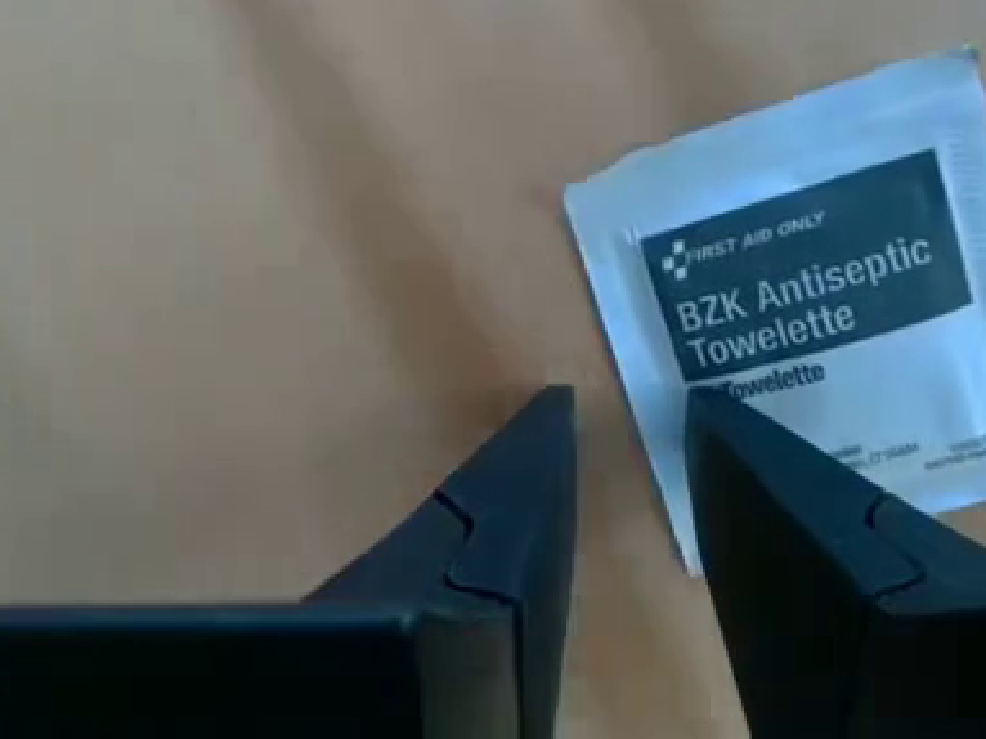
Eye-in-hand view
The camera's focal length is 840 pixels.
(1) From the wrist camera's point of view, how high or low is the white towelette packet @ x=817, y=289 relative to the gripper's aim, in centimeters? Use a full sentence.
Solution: Looking through the wrist camera, the vertical separation between the gripper's forward line and the white towelette packet @ x=817, y=289 is 2 cm up.
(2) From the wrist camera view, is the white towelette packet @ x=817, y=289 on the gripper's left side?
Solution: no
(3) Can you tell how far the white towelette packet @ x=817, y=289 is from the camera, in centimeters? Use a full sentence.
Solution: The scene depth at the white towelette packet @ x=817, y=289 is 9 cm.
